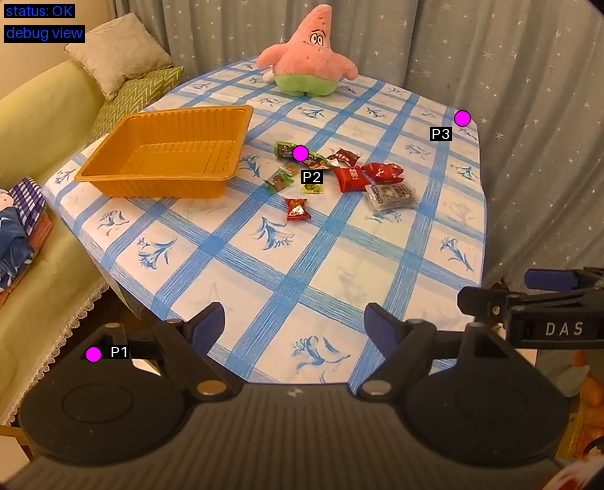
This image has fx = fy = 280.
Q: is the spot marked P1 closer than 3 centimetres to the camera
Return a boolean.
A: False
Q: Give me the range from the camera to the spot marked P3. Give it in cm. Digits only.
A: 67.7
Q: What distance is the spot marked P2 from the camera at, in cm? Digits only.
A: 45.0
